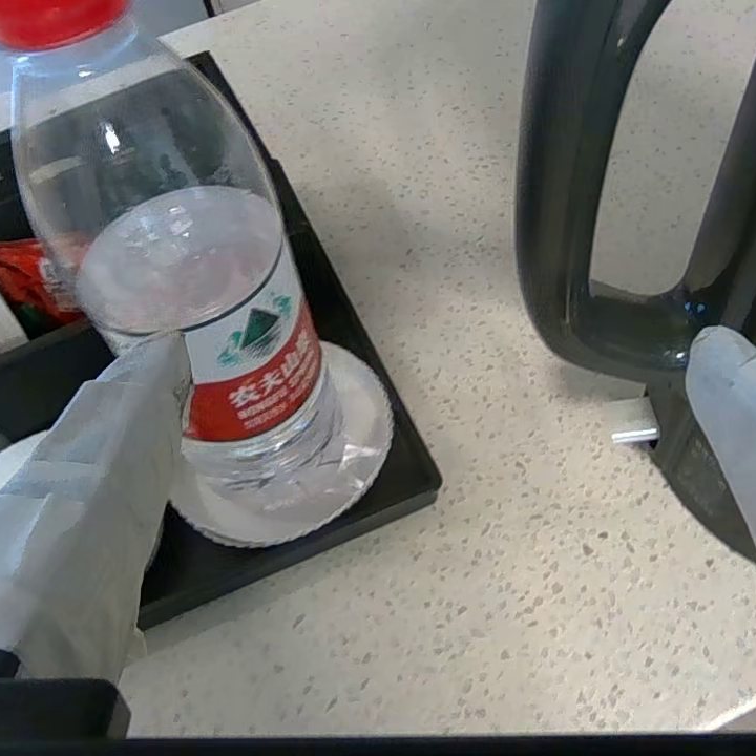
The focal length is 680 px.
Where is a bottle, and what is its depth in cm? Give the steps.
Pixel: (151, 206)
Opposite edges: (75, 284), (264, 166)
Size in pixels = √((264 − 75)² + (284 − 166)²) = 223 px
Physical size ≈ 6.0 cm
Distance = focal length × physical size / size in pixels = 680 × 6.0 / 223 = 18.3 cm
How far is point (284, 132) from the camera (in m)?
0.460
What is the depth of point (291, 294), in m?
0.214
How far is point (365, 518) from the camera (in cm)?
26.9
